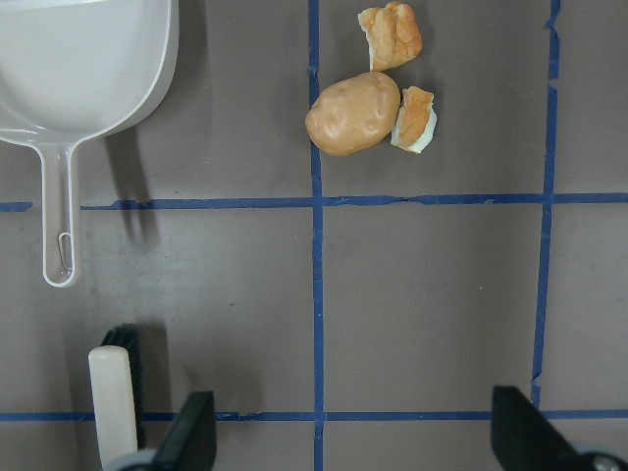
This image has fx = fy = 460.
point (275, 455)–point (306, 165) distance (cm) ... 33
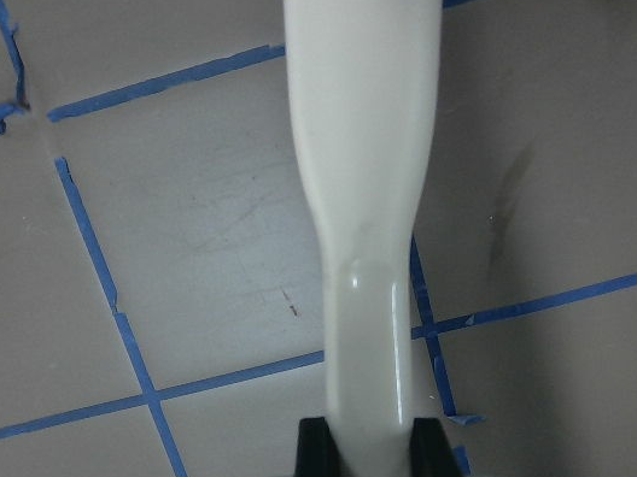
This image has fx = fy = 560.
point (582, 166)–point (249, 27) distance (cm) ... 26
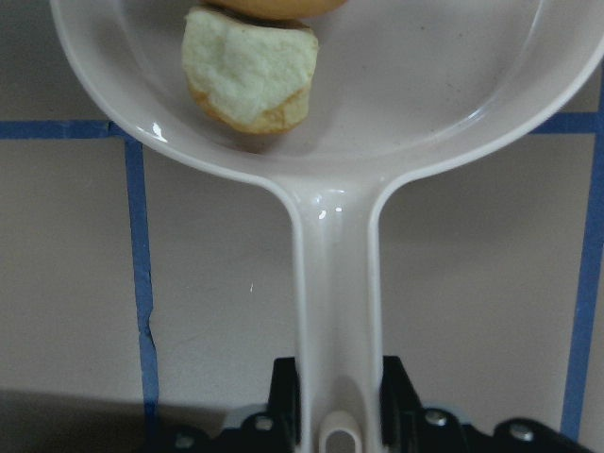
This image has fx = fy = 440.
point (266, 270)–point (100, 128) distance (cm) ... 12
